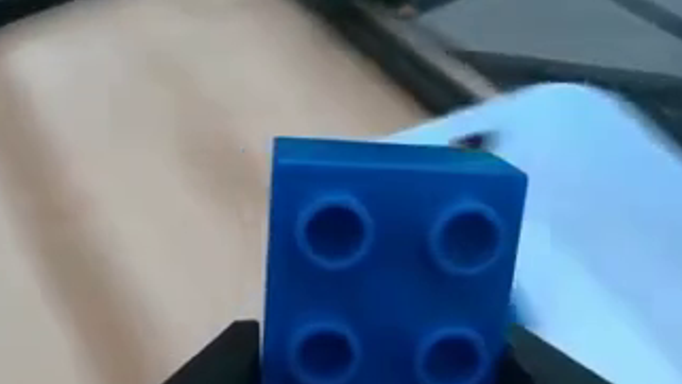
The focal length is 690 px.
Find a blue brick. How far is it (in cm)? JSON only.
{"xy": [394, 215], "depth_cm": 8.2}
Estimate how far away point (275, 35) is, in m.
0.448
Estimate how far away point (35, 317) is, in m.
0.322
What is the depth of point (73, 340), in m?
0.312
